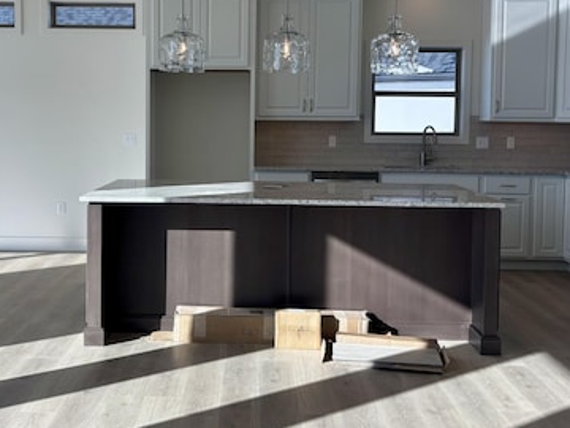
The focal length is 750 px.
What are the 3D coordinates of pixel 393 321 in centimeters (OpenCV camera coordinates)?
(67, 66, 486)

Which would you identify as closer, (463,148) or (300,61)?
(300,61)

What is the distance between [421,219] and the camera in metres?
4.80

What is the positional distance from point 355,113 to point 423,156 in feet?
2.51

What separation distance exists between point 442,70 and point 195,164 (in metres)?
2.55

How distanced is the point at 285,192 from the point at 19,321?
1990 millimetres

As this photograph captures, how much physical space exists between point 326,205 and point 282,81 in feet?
8.36

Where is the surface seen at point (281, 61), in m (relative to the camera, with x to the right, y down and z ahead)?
(-0.03, -1.00, 4.84)

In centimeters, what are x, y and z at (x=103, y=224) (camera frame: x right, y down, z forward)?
(-113, 6, 460)

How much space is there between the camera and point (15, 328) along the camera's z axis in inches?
188

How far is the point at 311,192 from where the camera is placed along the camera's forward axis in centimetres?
476

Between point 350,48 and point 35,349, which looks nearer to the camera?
point 35,349

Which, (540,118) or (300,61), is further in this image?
(540,118)

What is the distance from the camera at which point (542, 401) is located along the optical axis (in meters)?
3.88

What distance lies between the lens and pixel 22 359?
422 centimetres

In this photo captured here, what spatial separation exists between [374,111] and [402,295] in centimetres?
280

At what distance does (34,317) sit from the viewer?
5.04 meters

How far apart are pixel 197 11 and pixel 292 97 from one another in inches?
46.1

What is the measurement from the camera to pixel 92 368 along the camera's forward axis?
411 cm

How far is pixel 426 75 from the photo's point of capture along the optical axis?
7.21 metres

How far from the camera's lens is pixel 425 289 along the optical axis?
4.85 m
